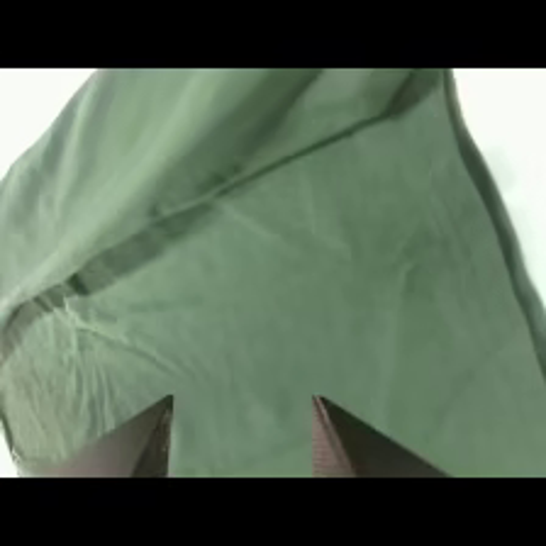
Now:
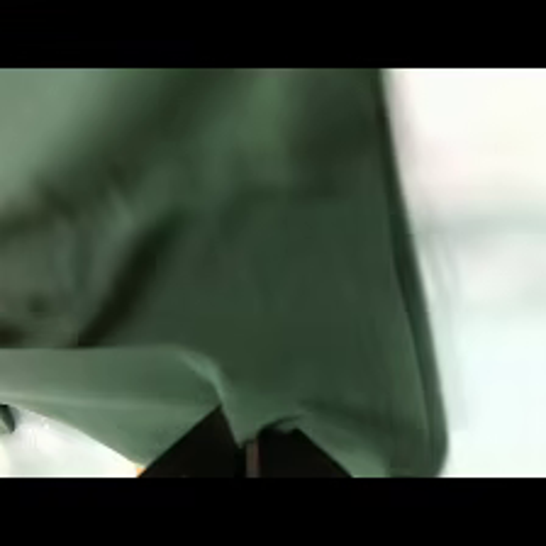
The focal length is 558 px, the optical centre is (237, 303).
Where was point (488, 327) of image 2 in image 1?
[543, 206]
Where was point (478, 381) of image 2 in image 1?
[539, 264]
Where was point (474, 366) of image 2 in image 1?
[533, 250]
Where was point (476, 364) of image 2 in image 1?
[535, 247]
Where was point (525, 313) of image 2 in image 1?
out of view
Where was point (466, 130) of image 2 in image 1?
out of view
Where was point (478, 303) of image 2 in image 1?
[533, 185]
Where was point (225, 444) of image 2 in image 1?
on the gripper
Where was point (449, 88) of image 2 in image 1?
out of view
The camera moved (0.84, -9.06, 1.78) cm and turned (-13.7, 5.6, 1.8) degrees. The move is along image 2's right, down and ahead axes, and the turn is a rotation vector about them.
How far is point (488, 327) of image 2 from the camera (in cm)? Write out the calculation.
Same point in image 1: (543, 206)
Lens distortion: small
Without the rotation = (543, 206) rotated by (13.7, -5.6, -1.8) degrees = (489, 59)
Disparity in y = 59 - 327 = -268 px
Pixels from centre = 59 - 303 = -244 px
Depth = (focal length * move down - pixels from centre * move ahead) / disparity = (558 * (-9.06) - (-244) * 1.78) / (-268) = (-5055.48 - (-434.32)) / (-268) = -4621.16 / (-268) = 17.2 cm
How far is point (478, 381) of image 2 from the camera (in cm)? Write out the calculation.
Same point in image 1: (539, 264)
Lens distortion: small
Without the rotation = (539, 264) rotated by (13.7, -5.6, -1.8) degrees = (481, 121)
Disparity in y = 121 - 381 = -260 px
Pixels from centre = 121 - 303 = -182 px
Depth = (focal length * move down - pixels from centre * move ahead) / disparity = (558 * (-9.06) - (-182) * 1.78) / (-260) = (-5055.48 - (-323.96)) / (-260) = -4731.52 / (-260) = 18.2 cm
